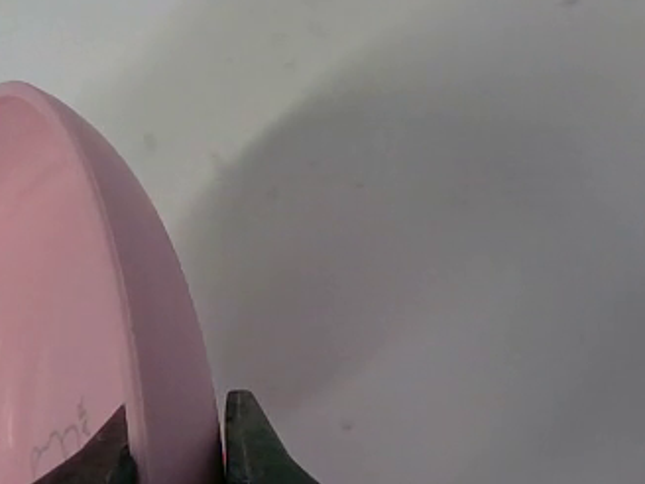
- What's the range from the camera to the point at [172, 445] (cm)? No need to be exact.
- Roughly 11 centimeters.
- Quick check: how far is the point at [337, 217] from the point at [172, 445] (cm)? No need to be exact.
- approx 21 centimeters
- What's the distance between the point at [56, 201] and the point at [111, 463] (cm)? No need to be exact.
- roughly 14 centimeters
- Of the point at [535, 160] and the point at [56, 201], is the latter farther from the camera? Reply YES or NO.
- NO.
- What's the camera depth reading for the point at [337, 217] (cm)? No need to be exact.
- The point at [337, 217] sits about 32 centimeters away.
